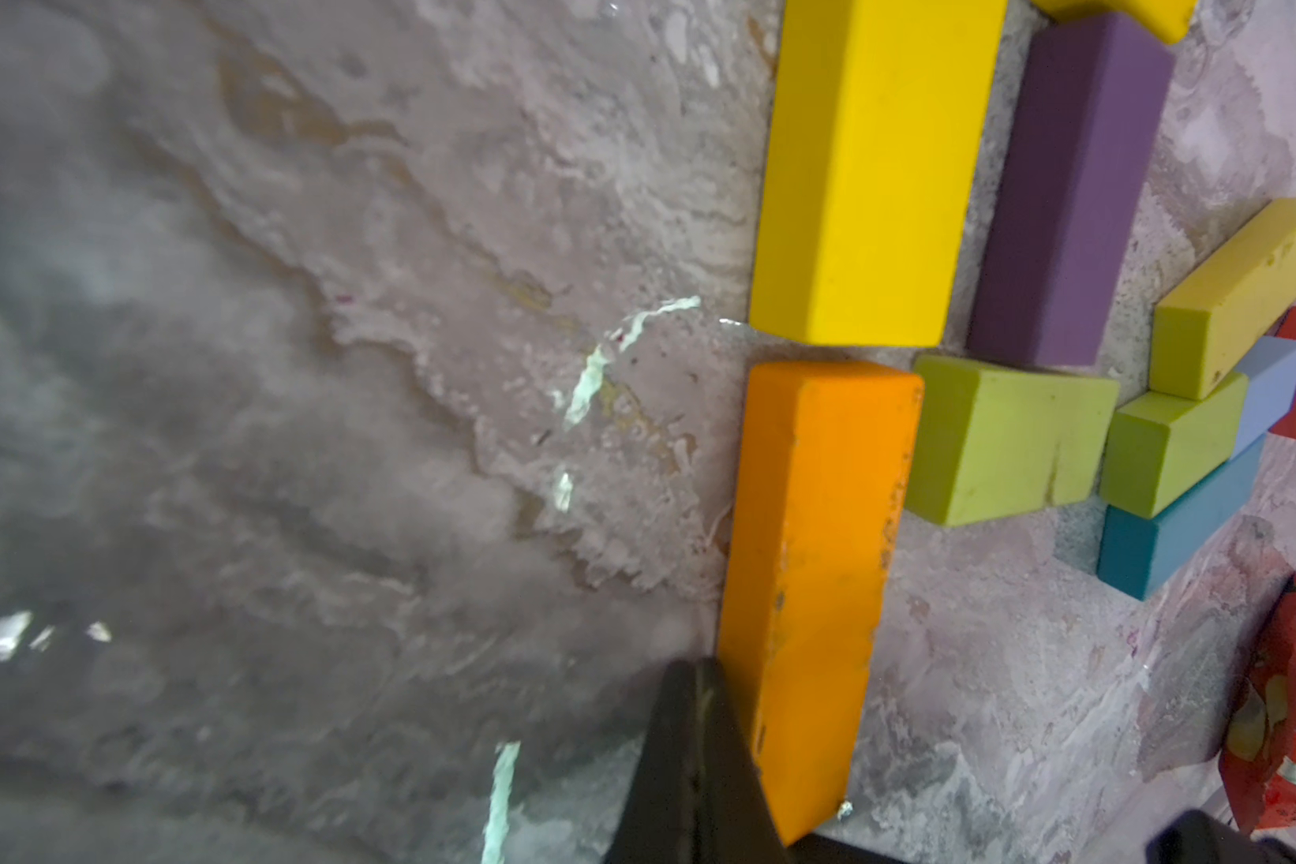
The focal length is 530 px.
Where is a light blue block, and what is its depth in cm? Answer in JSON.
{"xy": [1271, 393], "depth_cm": 19.7}
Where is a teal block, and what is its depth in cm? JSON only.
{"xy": [1181, 523], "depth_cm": 17.7}
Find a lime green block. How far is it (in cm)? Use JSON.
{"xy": [1009, 443], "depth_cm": 10.7}
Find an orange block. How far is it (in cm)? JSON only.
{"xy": [812, 573], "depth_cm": 8.6}
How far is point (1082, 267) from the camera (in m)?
0.107
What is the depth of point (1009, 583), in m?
0.156
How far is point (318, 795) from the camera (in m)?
0.068
